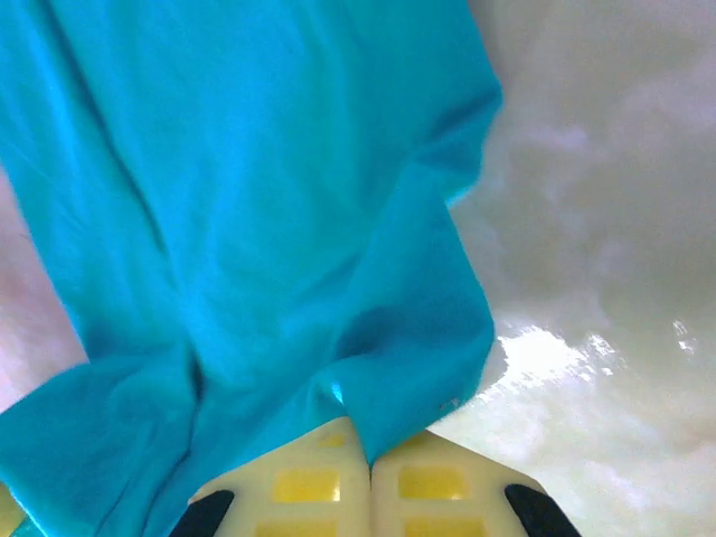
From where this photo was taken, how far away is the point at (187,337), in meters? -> From the lens, the point at (187,337) is about 0.185 m away.
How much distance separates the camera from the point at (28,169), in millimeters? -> The point at (28,169) has a depth from the camera of 196 mm.
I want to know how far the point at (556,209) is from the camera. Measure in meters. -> The range from the camera to the point at (556,209) is 0.112 m.
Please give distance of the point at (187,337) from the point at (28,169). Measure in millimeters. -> As the crow flies, the point at (187,337) to the point at (28,169) is 108 mm.
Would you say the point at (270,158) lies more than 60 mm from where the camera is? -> Yes.
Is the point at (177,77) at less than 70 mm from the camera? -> No.
